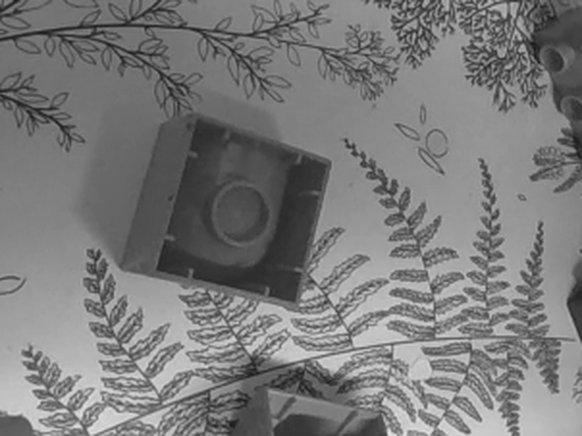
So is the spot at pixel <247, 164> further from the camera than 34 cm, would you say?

No.

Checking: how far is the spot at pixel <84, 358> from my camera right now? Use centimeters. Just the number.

15.4

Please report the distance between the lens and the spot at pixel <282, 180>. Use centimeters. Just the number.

16.0

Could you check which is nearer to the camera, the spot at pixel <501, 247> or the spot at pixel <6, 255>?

spot at pixel <6, 255>

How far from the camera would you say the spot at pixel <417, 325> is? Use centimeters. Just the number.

19.0

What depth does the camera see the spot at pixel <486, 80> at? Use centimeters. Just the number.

20.2

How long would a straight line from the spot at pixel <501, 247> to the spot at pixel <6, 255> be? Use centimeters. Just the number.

12.4

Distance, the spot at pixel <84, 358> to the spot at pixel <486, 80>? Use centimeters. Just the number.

12.4

